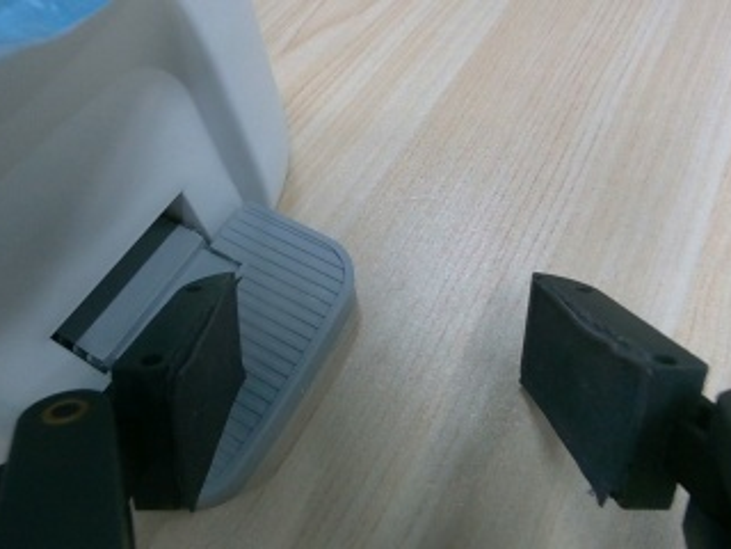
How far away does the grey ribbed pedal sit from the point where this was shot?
The grey ribbed pedal has a depth from the camera of 4.6 inches.

